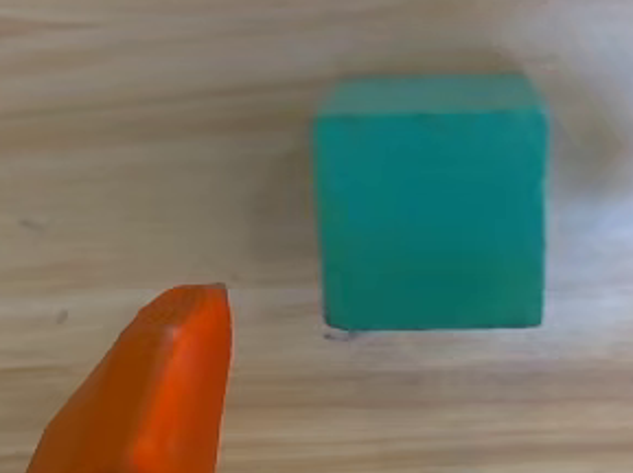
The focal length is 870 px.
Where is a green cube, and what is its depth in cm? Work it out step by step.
Position in the image: (432, 198)
Edges: (316, 203), (544, 203)
Apparent span = 544 - 316 = 228 px
Real span ≈ 4.0 cm
Depth = focal length · real span / apparent span = 870 · 4.0 / 228 = 15.3 cm
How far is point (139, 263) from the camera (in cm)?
20.0
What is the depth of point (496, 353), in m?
0.205
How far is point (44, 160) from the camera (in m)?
0.192
